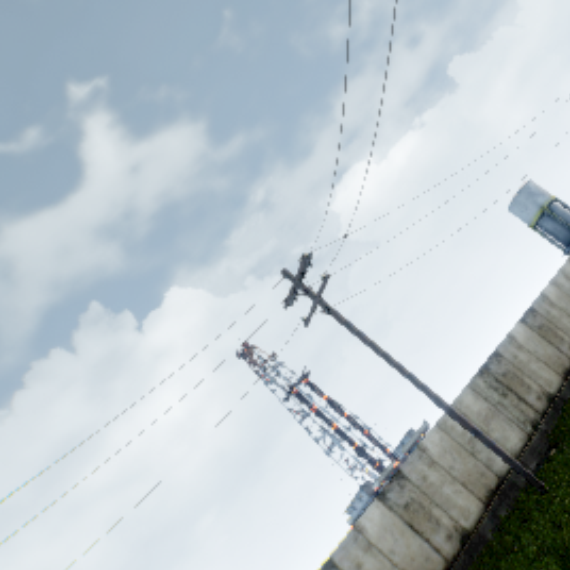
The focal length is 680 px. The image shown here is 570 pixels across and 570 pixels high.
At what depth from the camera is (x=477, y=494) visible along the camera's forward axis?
2232 centimetres

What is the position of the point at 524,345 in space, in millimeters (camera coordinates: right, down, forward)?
(10016, 2481, 27310)

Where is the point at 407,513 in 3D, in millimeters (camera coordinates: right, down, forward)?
(3926, 6920, 21376)

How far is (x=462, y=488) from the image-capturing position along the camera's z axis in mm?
22351

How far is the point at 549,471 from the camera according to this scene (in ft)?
62.8

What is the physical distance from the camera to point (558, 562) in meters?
12.3

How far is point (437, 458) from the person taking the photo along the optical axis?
22879mm

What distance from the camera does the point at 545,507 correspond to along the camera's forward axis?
1677 cm

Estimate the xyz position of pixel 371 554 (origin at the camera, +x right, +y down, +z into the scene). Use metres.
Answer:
(2.67, 7.62, 20.32)

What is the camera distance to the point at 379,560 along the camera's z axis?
20.3 metres

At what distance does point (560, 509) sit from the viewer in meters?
14.0

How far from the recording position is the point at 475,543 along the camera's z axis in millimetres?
21161
